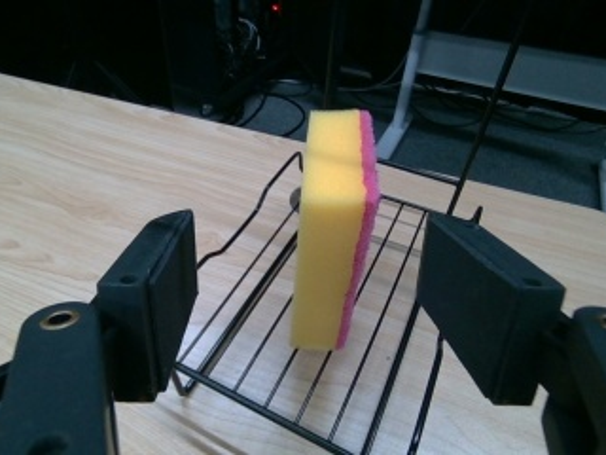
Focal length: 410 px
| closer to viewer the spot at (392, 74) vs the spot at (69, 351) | The spot at (69, 351) |
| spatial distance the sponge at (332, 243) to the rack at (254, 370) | 12.4 centimetres |
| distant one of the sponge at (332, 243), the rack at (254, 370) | The rack |
